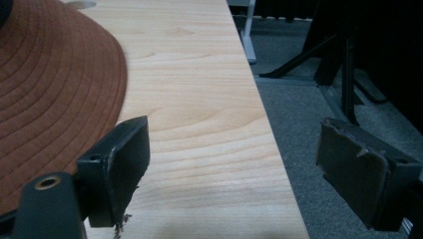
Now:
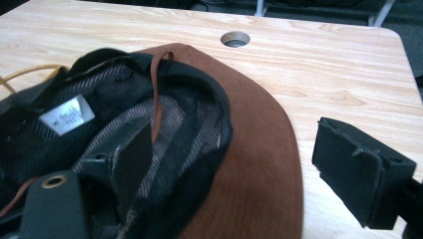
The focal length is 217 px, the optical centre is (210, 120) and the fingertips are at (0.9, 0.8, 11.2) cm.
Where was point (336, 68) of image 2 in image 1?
[174, 16]
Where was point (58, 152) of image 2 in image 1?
out of view
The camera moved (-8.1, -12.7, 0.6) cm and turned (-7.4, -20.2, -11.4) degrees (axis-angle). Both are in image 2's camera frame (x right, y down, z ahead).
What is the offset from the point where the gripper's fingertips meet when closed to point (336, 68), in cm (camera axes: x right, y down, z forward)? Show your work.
Same point in image 1: (174, 16)
Lens distortion: small
Without the rotation = (174, 16) rotated by (7.4, 20.2, 11.4) degrees = (278, -22)
Disparity in y = -22 - 68 = -90 px
Pixels from centre = -22 - 120 = -142 px
Depth = (focal length * move down - pixels from centre * move ahead) / disparity = (217 * (-12.7) - (-142) * 0.6) / (-90) = (-2755.9 - (-85.2)) / (-90) = -2670.7 / (-90) = 29.7 cm
Right of the camera ≈ 17.4 cm
Down from the camera ≈ -7.2 cm
From the fingertips = (right, down, depth) - fingertips = (17.4, -7.2, 29.7) - (0.9, 0.8, 11.2) = (16.5, -8.0, 18.5) cm
Between the fingers? no
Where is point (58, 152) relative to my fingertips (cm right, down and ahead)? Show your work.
Same point in image 1: out of view, so can't triangulate
Depth ≈ 22.8 cm
Right of the camera ≈ -16.1 cm
Down from the camera ≈ 3.5 cm
From the fingertips = (right, down, depth) - fingertips = (-16.1, 3.5, 22.8) - (0.9, 0.8, 11.2) = (-17.0, 2.7, 11.6) cm
Between the fingers? no
